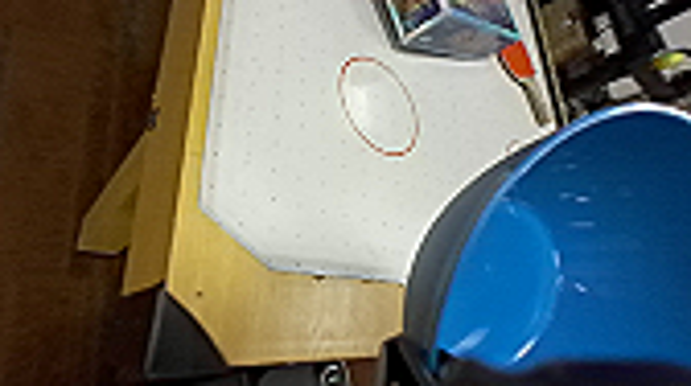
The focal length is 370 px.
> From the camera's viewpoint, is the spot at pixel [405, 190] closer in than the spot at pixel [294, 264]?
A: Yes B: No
B: No
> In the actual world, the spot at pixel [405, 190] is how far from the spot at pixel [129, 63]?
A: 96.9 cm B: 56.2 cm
A: 96.9 cm
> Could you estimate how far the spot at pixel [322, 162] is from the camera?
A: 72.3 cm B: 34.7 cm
B: 34.7 cm
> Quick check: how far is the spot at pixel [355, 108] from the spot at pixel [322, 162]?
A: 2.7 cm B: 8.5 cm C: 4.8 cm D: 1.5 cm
B: 8.5 cm
